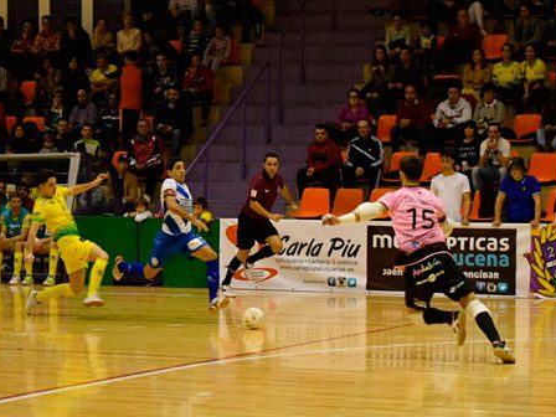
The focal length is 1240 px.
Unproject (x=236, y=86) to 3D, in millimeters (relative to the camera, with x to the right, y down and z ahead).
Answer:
(-892, -2622, 26659)

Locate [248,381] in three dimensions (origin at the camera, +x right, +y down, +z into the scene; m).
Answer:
(-0.23, 1.37, 9.83)

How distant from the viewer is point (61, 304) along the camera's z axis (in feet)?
58.8

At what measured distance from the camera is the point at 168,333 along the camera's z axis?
1367 centimetres

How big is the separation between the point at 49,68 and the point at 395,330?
15.7m

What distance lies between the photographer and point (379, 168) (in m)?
22.2

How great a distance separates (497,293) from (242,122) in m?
7.67

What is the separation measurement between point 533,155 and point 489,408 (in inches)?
544

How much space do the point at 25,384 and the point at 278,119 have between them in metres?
16.5

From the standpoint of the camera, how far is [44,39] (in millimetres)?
28534

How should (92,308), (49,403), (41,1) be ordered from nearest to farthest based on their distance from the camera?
(49,403) → (92,308) → (41,1)

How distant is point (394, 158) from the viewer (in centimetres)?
2227

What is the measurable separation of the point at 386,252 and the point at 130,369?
407 inches

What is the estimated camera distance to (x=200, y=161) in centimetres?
2511

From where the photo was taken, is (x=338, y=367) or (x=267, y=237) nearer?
(x=338, y=367)

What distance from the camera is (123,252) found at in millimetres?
22228

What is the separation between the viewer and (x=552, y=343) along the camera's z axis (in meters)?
13.0

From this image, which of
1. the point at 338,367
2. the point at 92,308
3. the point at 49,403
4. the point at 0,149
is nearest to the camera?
the point at 49,403

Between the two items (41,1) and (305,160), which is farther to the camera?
(41,1)

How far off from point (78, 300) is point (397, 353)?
8.05m

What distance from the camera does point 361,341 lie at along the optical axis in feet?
42.4

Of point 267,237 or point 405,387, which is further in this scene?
point 267,237

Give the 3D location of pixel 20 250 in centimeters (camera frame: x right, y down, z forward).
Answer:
(-456, 74, 2194)
